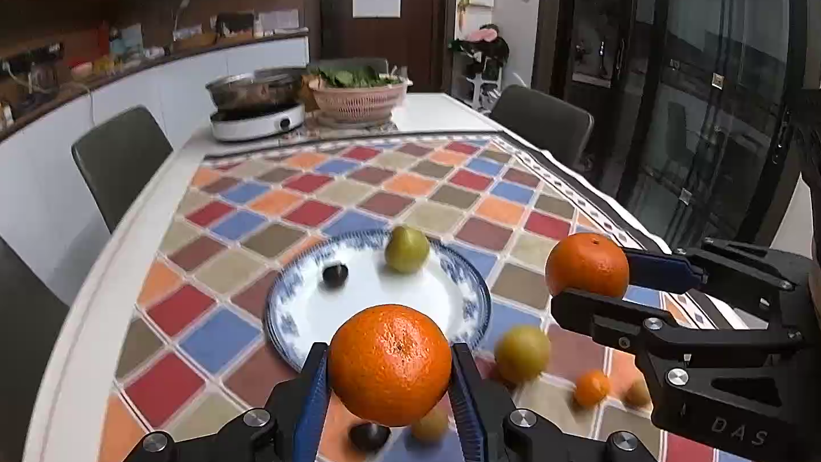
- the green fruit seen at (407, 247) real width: 4.3 centimeters
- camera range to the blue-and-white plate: 36.3 centimeters
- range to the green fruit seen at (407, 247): 36.1 centimeters
